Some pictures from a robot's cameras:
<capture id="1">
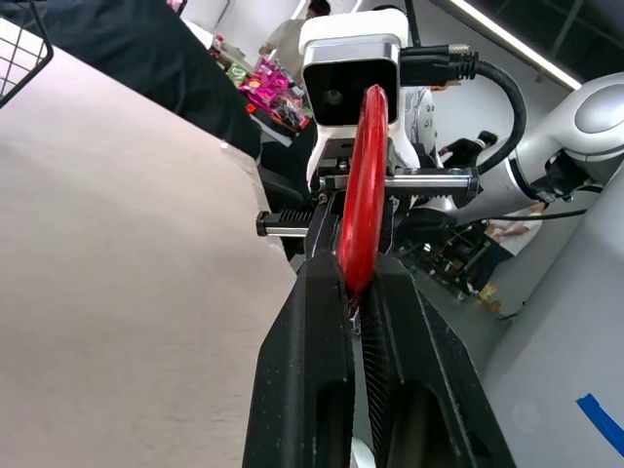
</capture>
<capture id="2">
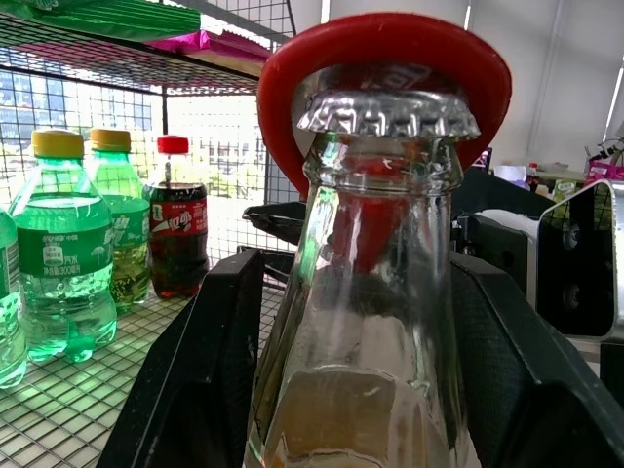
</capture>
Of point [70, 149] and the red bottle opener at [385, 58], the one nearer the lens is the red bottle opener at [385, 58].
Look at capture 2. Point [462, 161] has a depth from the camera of 8.5 cm.
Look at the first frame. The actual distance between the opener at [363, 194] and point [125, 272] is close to 21.7 cm.
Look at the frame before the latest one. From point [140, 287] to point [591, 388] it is 28.5 cm.
